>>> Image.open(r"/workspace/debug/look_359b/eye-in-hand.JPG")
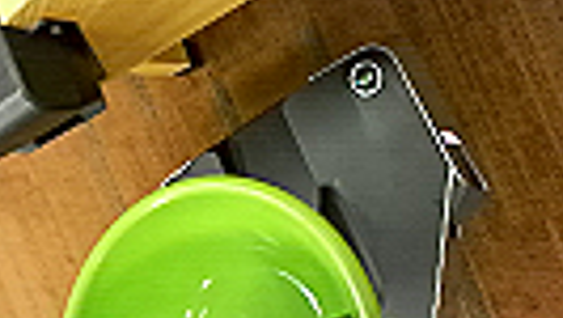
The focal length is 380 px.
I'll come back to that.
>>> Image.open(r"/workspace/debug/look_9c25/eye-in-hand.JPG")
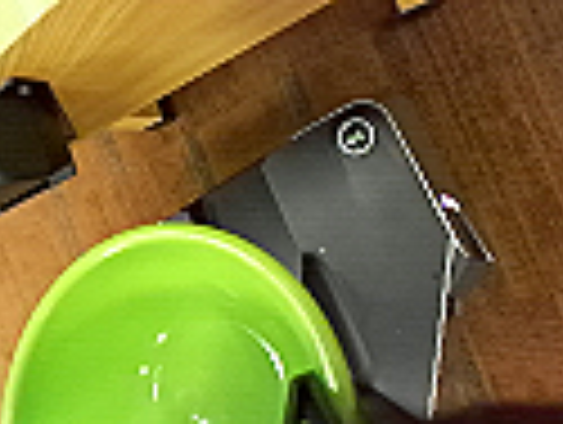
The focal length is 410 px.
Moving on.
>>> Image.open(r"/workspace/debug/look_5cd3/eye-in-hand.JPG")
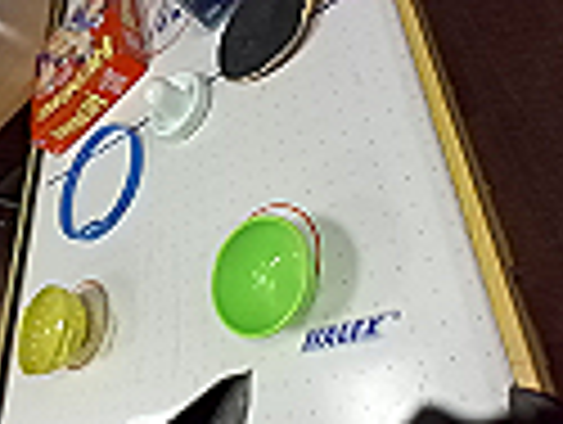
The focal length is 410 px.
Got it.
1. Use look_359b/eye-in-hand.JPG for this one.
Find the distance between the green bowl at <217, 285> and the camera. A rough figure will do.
Approximately 19 cm.
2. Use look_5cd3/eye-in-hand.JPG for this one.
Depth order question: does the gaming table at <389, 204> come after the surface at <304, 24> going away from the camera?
No
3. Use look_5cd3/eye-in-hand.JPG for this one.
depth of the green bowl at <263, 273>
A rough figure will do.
41 cm or so.
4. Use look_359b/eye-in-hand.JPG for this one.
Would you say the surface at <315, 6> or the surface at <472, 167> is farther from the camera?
The surface at <315, 6> is deeper.
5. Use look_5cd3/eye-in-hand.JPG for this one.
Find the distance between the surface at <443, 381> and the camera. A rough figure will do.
Depth: 29 cm.
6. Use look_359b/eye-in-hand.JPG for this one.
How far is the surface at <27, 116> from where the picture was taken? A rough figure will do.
It's 25 cm away.
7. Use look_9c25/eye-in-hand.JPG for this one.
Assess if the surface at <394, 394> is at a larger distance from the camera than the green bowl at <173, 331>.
Yes
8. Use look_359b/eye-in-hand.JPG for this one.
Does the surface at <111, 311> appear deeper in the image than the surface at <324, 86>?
No
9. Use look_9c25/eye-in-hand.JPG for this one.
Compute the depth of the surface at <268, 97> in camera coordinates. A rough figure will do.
Approximately 96 cm.
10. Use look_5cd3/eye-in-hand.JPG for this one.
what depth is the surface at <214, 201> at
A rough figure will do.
Somewhere near 51 cm.
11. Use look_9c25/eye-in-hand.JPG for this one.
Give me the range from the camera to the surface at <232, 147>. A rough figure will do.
Its depth is about 103 cm.
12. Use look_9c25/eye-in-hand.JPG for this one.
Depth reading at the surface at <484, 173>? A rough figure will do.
About 80 cm from the camera.
